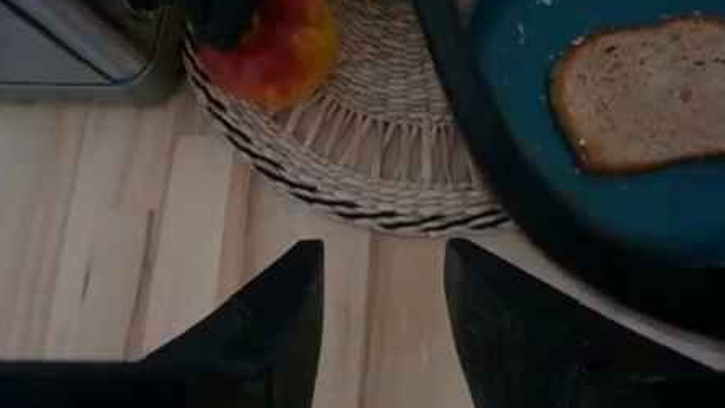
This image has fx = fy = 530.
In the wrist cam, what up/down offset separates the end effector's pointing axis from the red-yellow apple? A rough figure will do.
Estimate: 1 inch up.
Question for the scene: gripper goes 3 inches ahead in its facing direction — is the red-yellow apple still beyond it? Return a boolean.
true
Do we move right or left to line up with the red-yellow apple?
The answer is left.
